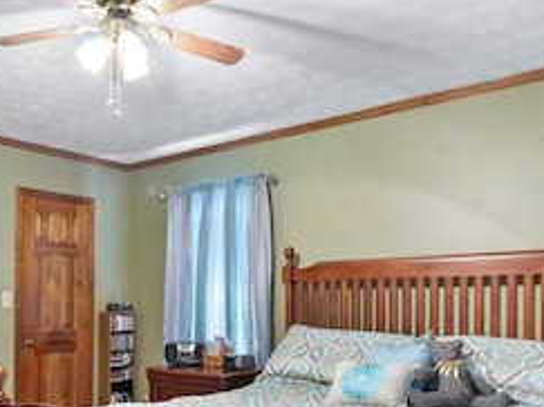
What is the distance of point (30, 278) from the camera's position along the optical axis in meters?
4.68

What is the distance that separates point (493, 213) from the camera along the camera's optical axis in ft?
12.1

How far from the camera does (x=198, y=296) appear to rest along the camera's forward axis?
4.77m

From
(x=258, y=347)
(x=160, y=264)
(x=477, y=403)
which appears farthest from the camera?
(x=160, y=264)

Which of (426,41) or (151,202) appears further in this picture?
(151,202)

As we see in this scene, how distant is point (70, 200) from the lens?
5.08 meters

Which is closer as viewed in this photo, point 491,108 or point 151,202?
point 491,108

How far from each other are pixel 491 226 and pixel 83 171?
3142 mm

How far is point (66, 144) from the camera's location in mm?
4877

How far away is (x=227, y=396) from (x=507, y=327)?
1485 millimetres

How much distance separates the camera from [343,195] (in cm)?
428

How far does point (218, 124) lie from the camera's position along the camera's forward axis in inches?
175

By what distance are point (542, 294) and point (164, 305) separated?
2.72 m

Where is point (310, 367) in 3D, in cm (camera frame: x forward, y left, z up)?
(352, -20, -92)

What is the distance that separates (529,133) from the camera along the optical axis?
12.0 feet

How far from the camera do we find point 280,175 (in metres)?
4.61

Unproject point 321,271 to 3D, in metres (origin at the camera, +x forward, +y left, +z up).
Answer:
(4.19, -0.30, -0.45)

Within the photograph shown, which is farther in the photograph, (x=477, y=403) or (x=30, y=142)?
(x=30, y=142)

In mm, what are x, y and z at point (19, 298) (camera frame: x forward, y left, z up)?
(4580, 1888, -708)

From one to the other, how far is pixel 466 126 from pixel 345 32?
1128mm

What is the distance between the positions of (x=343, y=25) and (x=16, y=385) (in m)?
3.36

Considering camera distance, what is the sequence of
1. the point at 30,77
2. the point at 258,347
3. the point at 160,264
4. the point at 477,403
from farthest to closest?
the point at 160,264, the point at 258,347, the point at 30,77, the point at 477,403

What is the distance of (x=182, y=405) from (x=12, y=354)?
2202mm
